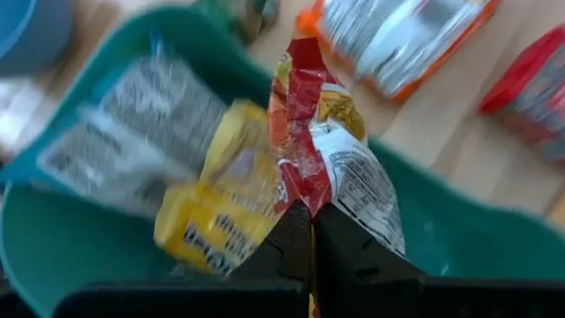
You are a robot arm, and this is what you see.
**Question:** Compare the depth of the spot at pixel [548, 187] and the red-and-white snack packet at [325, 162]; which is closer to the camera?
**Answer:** the red-and-white snack packet at [325, 162]

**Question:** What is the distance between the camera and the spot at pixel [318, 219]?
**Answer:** 0.088 meters

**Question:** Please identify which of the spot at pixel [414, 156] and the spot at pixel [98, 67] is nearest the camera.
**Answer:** the spot at pixel [98, 67]

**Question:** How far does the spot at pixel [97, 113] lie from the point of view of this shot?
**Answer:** 0.178 meters

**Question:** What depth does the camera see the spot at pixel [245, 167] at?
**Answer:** 0.225 meters

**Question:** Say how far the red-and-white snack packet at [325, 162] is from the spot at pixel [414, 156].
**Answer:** 0.181 meters

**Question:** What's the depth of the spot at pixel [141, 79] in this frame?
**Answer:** 0.181 meters

